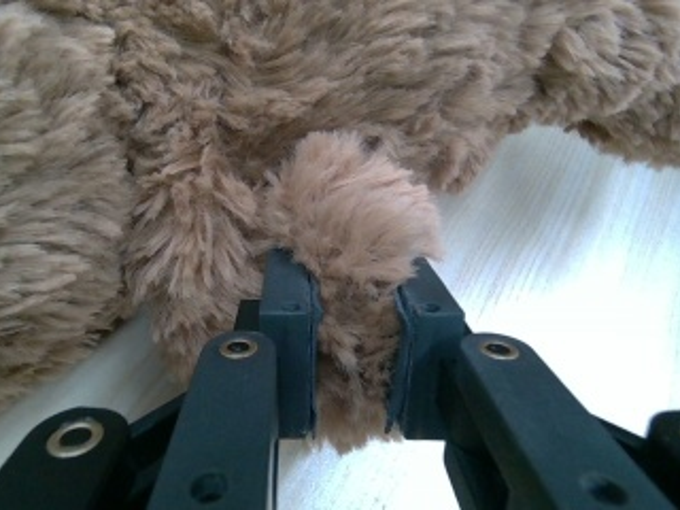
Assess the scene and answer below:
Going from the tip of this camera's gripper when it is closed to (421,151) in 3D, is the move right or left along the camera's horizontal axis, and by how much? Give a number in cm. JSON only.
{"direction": "right", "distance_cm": 2.2}

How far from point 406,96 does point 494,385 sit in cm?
7.5

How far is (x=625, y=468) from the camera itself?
2.03 inches

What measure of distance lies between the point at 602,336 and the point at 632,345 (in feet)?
0.039

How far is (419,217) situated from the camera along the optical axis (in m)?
0.096

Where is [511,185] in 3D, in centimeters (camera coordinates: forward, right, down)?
(20.5, 7.3, -3.0)

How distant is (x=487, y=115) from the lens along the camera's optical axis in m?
0.128

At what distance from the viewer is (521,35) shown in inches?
4.65

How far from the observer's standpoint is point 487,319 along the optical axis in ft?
0.555

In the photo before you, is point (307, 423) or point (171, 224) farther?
point (171, 224)

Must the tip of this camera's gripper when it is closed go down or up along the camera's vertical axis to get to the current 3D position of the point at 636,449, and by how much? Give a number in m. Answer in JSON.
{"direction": "down", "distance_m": 0.017}

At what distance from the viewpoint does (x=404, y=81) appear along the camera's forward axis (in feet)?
0.362

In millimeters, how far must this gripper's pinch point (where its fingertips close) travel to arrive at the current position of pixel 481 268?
84

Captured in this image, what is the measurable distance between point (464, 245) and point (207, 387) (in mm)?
140

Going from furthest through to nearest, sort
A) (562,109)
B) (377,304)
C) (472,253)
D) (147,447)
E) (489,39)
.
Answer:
(472,253)
(562,109)
(489,39)
(377,304)
(147,447)

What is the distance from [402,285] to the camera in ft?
0.287

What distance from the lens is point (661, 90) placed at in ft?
0.402

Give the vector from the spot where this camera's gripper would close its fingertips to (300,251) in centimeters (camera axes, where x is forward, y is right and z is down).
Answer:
(-2.1, -0.8, -0.8)

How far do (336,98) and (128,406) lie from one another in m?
0.093

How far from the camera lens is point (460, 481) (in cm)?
7.1

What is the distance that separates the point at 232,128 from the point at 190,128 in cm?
1.0

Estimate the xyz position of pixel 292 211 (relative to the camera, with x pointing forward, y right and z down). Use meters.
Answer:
(0.097, -0.010, -0.009)

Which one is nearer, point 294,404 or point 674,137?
point 294,404

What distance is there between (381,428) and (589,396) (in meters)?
0.109

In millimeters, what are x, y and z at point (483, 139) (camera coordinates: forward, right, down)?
(134, 40, -33)

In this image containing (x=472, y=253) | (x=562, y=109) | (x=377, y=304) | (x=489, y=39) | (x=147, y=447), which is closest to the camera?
(x=147, y=447)

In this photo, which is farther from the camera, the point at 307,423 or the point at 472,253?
the point at 472,253
